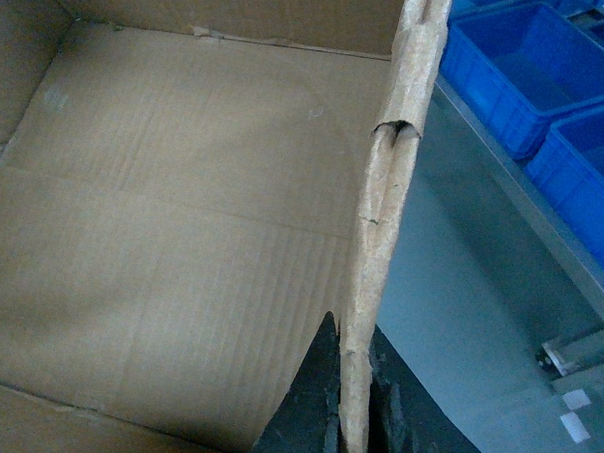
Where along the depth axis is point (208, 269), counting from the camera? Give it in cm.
26.0
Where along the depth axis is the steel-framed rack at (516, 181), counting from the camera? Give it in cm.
100.5
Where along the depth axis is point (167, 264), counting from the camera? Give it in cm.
26.3
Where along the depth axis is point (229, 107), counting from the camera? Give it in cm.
30.2
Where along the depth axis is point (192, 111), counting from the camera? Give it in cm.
30.4
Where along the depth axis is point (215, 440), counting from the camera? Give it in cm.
22.9
